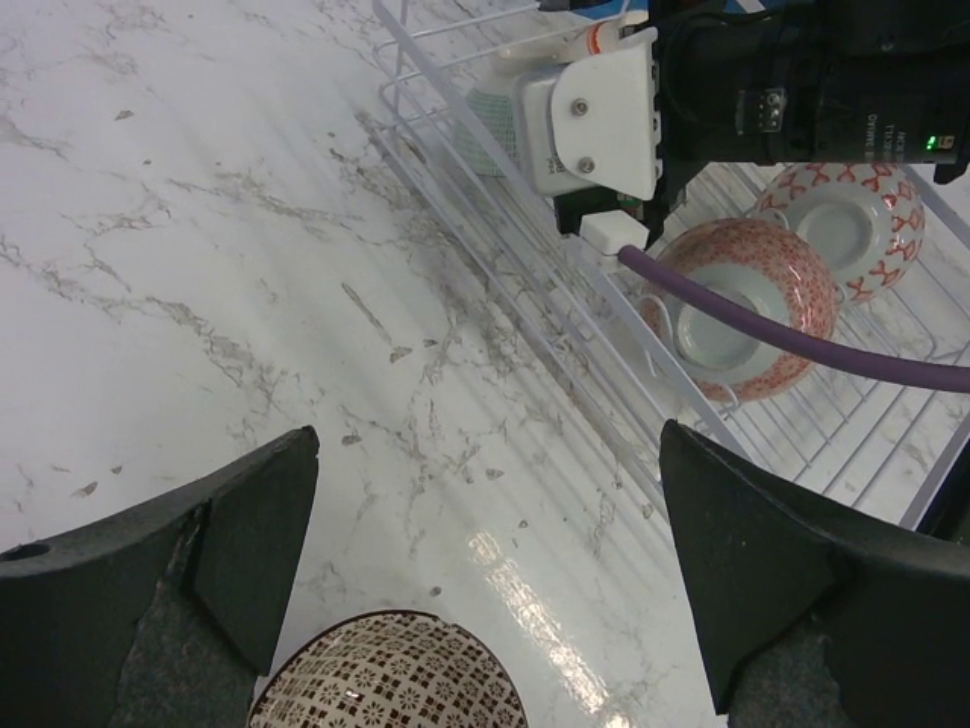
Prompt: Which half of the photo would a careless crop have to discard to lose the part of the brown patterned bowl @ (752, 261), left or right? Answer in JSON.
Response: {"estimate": "right"}

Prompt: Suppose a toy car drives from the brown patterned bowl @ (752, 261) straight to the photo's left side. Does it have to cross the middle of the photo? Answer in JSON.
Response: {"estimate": "yes"}

